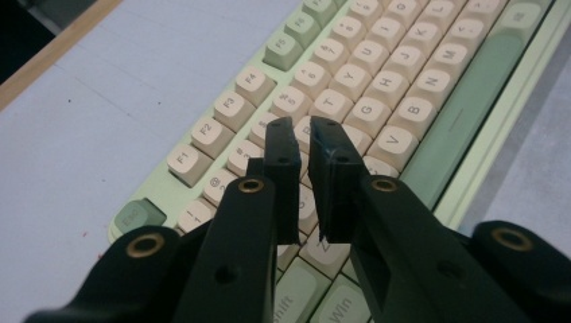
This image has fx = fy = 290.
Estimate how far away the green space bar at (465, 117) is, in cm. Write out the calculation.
Real span ≈ 1.7 cm
Edge pixels: (445, 105), (480, 126)
Span in pixels = √((480 - 445)² + (126 - 105)²) = 41 px
Depth = focal length · real span / span in pixels = 290 · 1.7 / 41 = 12.0 cm
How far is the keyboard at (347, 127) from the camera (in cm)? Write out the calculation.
Real span ≈ 14.2 cm
Edge pixels: (256, 53), (461, 220)
Span in pixels = √((461 - 256)² + (220 - 53)²) = 264 px
Depth = focal length · real span / span in pixels = 290 · 14.2 / 264 = 15.6 cm
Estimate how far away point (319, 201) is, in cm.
9.4
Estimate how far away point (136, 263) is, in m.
0.056
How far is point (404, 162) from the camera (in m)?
0.130
